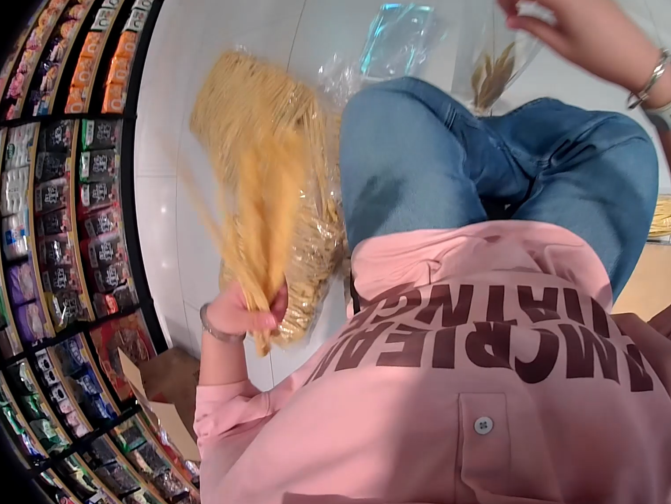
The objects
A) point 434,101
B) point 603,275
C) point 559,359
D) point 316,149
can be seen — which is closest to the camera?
point 559,359

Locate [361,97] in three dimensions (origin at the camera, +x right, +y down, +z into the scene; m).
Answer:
(0.033, -0.236, 0.368)

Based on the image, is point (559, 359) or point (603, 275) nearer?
point (559, 359)

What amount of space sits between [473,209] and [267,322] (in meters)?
0.32

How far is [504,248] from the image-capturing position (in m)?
0.30

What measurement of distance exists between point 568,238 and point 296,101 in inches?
24.48

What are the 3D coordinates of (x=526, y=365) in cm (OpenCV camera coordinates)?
(12.0, 7.6, 13.3)

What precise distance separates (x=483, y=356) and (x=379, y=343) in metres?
0.08

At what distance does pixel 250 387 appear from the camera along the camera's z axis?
336 millimetres

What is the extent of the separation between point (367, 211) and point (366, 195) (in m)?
0.02

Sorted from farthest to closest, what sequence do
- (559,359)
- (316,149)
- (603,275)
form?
(316,149)
(603,275)
(559,359)

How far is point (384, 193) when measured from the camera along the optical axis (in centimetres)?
36.5

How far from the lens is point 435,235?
13.62 inches

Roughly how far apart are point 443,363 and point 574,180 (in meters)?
0.34

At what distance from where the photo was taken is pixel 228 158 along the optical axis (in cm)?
67.0

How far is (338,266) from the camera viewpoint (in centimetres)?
73.2

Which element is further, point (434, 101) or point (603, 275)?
point (434, 101)

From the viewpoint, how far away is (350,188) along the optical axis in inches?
15.88

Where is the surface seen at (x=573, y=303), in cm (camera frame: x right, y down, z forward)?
(23.2, 5.4, 18.9)

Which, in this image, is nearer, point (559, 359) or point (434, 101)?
point (559, 359)

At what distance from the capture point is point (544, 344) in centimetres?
13.0

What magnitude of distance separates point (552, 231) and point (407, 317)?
238 millimetres

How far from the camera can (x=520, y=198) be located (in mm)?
441
